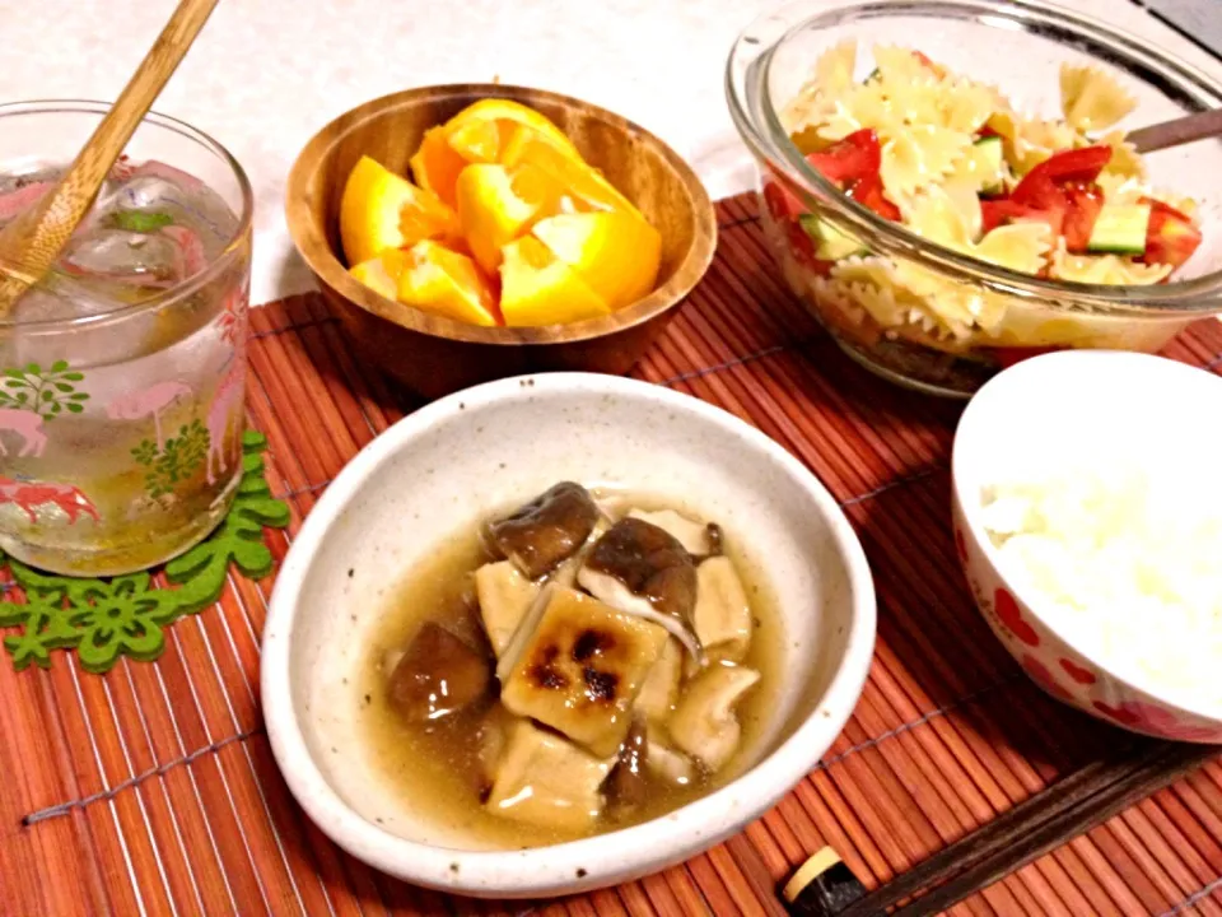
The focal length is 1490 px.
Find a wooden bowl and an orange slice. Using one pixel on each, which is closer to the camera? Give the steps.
Wooden bowl: pixel (495, 347), depth ~ 40.7 cm
Orange slice: pixel (565, 172), depth ~ 44.9 cm
Compare the depths: 40.7 < 44.9
Closer: wooden bowl
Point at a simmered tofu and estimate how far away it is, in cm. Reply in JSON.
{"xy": [579, 668], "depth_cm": 36.2}
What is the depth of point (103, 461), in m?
0.365
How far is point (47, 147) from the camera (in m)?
0.384
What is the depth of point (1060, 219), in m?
0.465
